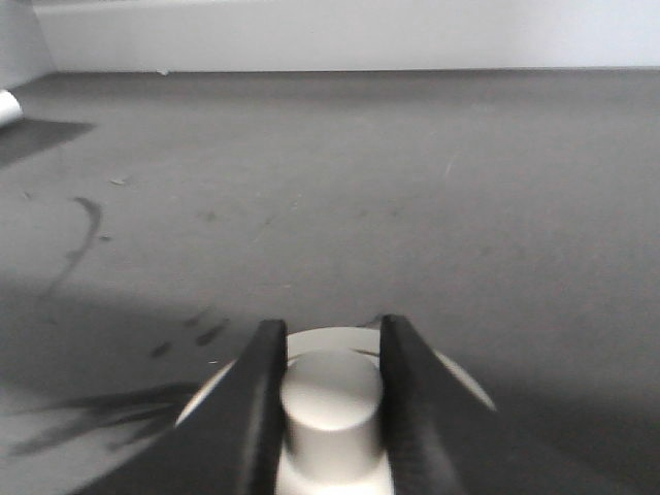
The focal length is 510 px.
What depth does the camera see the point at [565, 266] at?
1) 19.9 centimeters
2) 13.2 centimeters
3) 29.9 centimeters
3
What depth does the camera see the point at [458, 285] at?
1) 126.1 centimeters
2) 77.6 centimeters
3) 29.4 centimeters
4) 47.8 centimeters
3
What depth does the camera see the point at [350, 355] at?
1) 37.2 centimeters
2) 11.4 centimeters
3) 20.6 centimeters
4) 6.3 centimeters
2
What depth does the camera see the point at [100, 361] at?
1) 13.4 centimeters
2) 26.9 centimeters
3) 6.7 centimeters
2
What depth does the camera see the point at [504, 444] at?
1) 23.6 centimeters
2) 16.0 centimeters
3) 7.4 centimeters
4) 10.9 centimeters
3
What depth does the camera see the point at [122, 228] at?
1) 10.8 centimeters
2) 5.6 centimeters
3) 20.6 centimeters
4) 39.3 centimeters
4
